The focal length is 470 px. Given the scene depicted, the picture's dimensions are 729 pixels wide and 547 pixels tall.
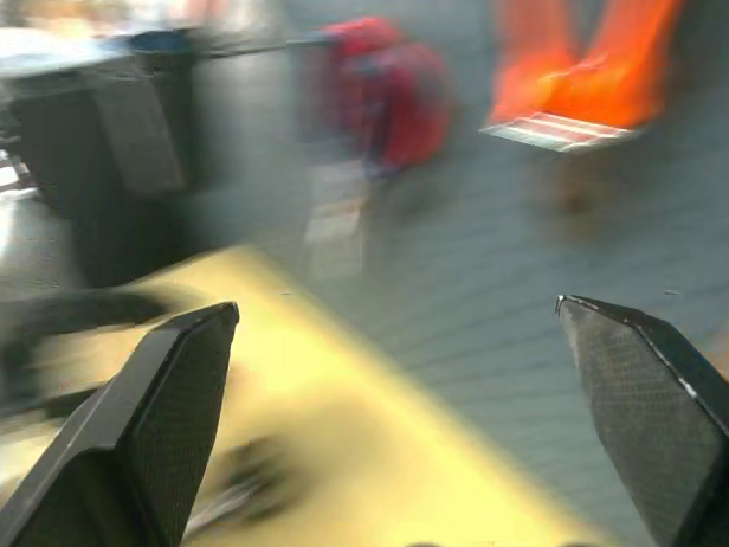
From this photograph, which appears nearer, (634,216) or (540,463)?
(634,216)

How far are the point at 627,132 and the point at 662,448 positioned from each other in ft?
0.477

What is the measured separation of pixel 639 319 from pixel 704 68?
0.398 ft

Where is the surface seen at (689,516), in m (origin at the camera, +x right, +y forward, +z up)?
(0.046, 0.066, -0.035)

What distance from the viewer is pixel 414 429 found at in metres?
0.370

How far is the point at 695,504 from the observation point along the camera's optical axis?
0.065 meters

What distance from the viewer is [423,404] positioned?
0.390m

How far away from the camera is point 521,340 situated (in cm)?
27.5

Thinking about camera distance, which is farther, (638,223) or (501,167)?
(501,167)

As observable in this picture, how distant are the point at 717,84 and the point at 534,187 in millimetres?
82

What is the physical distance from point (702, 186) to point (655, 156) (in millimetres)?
19

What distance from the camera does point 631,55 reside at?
167mm

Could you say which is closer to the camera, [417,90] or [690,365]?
[690,365]

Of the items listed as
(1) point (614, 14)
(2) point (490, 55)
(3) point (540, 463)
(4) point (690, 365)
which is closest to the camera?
(4) point (690, 365)

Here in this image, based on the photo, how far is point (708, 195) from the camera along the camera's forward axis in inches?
6.62

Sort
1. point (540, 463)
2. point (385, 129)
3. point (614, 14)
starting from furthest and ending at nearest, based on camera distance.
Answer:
point (540, 463) > point (385, 129) > point (614, 14)

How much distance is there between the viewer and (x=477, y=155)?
24.2cm

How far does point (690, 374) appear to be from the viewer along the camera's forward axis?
6.9 centimetres

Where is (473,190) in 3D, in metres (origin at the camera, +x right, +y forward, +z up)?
(0.059, 0.255, 0.045)

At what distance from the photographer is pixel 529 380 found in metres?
0.284

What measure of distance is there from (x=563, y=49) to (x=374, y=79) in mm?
101

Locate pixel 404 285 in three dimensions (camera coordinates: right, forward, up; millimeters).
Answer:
(29, 348, -9)

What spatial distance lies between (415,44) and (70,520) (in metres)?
0.246
